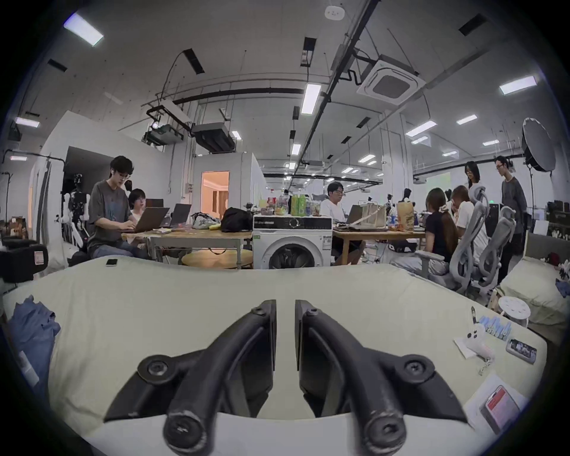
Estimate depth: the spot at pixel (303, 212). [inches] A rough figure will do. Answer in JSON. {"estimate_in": 48}
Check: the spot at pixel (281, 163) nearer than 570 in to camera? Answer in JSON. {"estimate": true}
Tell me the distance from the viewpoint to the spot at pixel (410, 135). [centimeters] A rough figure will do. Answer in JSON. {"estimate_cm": 370}
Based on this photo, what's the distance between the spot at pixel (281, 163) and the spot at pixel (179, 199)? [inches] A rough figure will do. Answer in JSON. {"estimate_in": 199}
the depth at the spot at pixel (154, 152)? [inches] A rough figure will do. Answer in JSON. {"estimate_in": 165}
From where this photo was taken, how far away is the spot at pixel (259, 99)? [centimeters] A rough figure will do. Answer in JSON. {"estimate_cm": 499}
